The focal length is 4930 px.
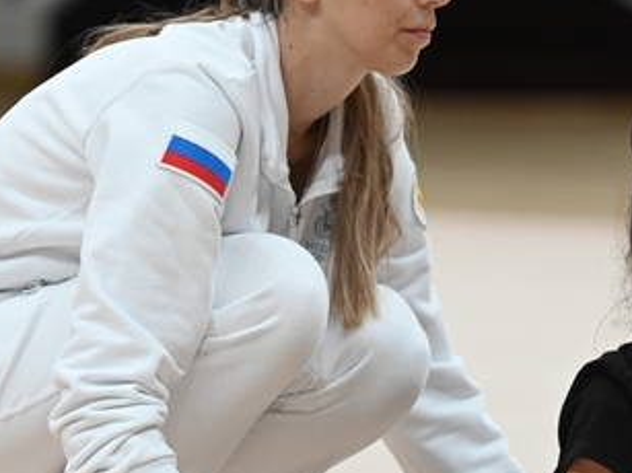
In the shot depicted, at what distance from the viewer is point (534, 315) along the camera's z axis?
450 inches

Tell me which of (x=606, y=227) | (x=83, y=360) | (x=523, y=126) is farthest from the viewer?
(x=523, y=126)

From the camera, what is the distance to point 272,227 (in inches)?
196

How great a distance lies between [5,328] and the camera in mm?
4807

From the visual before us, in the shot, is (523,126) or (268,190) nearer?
(268,190)

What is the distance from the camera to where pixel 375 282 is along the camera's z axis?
499cm

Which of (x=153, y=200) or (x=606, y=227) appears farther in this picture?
(x=606, y=227)

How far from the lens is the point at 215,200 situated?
4.56m

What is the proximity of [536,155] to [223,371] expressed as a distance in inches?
669

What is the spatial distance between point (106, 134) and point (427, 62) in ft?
79.0

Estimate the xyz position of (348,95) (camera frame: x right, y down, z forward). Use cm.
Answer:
(3, -14, 500)

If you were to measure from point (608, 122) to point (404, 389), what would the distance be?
2135 cm

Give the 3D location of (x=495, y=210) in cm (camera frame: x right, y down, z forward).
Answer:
(61, -9, 1666)

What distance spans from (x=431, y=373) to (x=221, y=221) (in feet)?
1.64

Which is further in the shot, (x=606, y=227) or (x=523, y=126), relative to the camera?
(x=523, y=126)

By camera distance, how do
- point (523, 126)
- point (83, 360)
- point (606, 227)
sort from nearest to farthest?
1. point (83, 360)
2. point (606, 227)
3. point (523, 126)

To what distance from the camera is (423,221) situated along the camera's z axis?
532cm

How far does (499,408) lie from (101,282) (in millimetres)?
4339

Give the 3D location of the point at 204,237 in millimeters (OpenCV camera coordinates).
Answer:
(-102, 1, 4532)

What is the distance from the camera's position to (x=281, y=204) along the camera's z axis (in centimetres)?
495

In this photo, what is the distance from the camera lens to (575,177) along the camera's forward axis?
19.4 metres

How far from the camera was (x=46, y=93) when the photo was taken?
4855 millimetres

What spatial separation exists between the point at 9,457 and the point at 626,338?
5.81m
